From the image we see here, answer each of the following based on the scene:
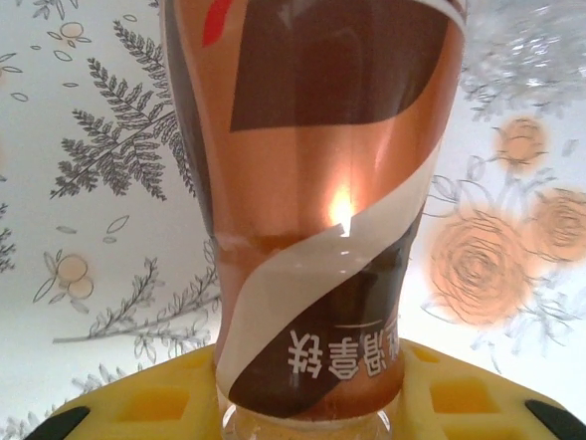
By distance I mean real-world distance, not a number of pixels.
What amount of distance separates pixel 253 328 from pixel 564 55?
0.607 ft

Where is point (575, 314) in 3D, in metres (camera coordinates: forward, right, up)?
(0.153, 0.114, -0.038)

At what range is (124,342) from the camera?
5.43 inches

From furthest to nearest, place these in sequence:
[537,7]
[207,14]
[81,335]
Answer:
1. [537,7]
2. [81,335]
3. [207,14]

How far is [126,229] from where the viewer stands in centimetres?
14.2

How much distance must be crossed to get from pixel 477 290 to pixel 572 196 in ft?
0.193

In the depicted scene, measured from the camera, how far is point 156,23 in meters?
0.152

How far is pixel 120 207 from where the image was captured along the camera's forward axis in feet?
0.470

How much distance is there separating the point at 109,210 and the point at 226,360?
0.309 feet

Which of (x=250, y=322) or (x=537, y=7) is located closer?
(x=250, y=322)

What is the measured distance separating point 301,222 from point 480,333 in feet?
0.402

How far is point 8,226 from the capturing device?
0.456ft

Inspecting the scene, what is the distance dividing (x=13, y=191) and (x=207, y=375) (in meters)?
0.115

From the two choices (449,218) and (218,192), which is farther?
(449,218)

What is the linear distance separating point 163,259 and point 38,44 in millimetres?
96

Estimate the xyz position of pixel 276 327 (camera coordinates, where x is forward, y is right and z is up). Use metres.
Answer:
(0.065, -0.003, -0.018)

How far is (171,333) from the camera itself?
0.458 feet

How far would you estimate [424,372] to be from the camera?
7.4 centimetres

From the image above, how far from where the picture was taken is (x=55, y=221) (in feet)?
0.461

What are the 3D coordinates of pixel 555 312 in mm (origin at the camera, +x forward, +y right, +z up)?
(153, 105, -37)

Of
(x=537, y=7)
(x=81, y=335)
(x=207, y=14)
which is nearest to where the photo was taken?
(x=207, y=14)

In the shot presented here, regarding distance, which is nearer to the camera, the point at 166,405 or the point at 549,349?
the point at 166,405

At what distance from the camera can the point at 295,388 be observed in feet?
0.222
